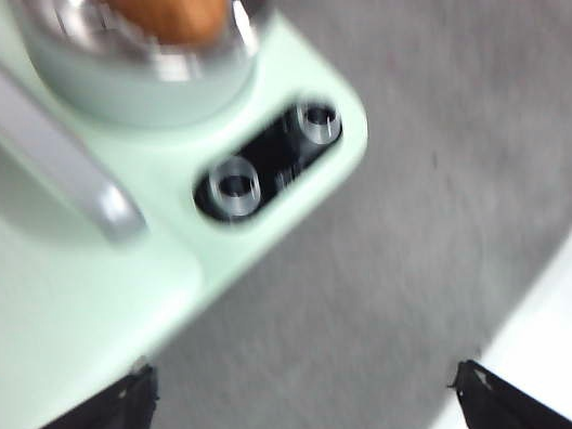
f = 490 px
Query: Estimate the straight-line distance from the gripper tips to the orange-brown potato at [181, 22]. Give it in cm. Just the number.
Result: 23.2
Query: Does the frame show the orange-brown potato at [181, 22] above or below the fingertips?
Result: above
